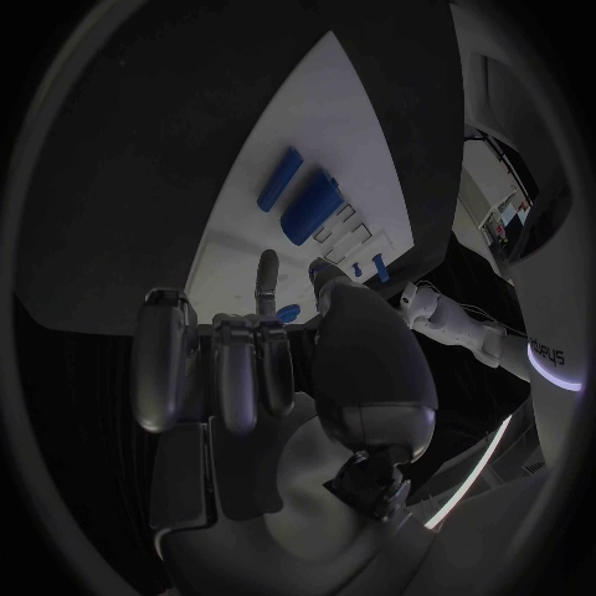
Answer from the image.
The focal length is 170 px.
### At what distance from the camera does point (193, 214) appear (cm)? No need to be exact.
approximately 14 centimetres

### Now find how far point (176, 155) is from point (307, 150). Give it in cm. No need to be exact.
approximately 11 centimetres

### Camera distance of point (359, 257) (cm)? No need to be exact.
approximately 29 centimetres

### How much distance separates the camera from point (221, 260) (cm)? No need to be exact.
approximately 19 centimetres

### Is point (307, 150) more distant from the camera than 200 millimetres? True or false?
false

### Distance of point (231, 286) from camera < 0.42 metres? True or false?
true

